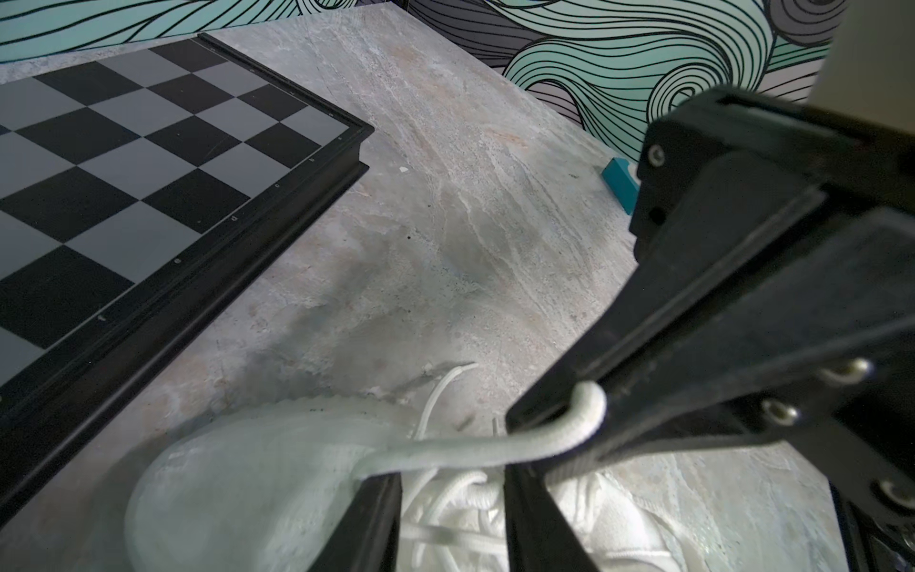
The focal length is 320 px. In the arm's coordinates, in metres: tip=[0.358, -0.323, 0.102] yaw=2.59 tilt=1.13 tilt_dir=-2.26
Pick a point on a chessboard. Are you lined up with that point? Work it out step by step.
Chessboard: at (173, 159)
Where the gripper would land if lowered straight down: (426, 490)
Error right in the image: about -0.156 m
Error up in the image: about 0.155 m
Image right, in the arm's axes = (cos(yaw), sin(yaw)) = (cos(2.59), sin(2.59)) = (-0.852, 0.524)
Image up, in the arm's axes = (-sin(yaw), cos(yaw)) = (-0.524, -0.852)
Move = error right * image right + error up * image up = -0.156 * (-0.852, 0.524) + 0.155 * (-0.524, -0.852) = (0.052, -0.214) m
New position = tip + move = (0.358, -0.323) + (0.052, -0.214) = (0.410, -0.537) m
Length of the move = sqrt(0.052^2 + (-0.214)^2) = 0.220 m
Lined up (within 0.02 m)? 0.220 >= 0.02, so no
